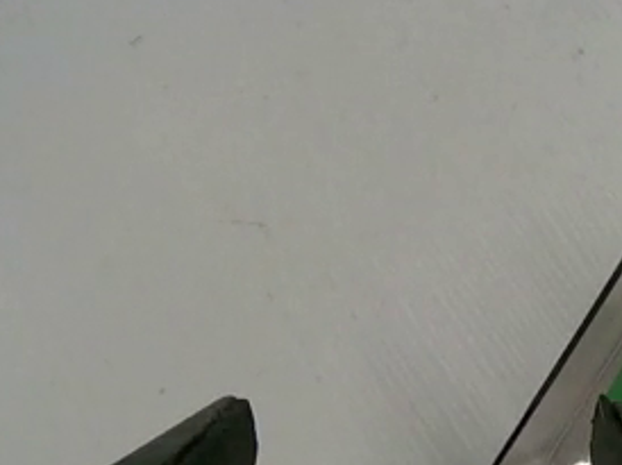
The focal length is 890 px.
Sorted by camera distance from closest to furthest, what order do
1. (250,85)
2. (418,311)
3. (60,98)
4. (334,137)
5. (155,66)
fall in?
1. (418,311)
2. (334,137)
3. (250,85)
4. (155,66)
5. (60,98)

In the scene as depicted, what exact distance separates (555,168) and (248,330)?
0.436 feet

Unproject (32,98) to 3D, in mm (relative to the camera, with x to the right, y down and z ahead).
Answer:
(-119, -57, 420)

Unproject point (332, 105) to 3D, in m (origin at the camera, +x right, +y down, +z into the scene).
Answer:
(0.009, -0.047, 0.341)

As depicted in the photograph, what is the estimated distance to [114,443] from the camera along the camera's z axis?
37.6 centimetres

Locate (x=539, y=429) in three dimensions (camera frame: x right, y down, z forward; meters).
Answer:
(0.076, 0.066, 0.285)

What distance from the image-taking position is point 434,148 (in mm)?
317

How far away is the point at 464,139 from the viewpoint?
1.023 ft

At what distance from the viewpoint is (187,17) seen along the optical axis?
14.98 inches

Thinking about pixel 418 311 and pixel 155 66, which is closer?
pixel 418 311

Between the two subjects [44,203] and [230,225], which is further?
[44,203]

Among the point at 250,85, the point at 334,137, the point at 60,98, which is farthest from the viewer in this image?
the point at 60,98

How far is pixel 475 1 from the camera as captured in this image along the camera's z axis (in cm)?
31.5

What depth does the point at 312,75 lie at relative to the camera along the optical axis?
34.7 cm

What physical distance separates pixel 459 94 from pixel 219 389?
0.478ft

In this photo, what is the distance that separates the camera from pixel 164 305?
1.216ft

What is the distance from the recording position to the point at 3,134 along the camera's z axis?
0.427 metres

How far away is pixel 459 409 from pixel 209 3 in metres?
0.191

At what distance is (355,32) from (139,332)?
0.148 meters

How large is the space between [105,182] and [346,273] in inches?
4.79

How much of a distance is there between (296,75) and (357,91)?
0.028 meters

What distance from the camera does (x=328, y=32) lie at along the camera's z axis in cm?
34.5

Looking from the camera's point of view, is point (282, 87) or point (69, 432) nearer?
point (282, 87)
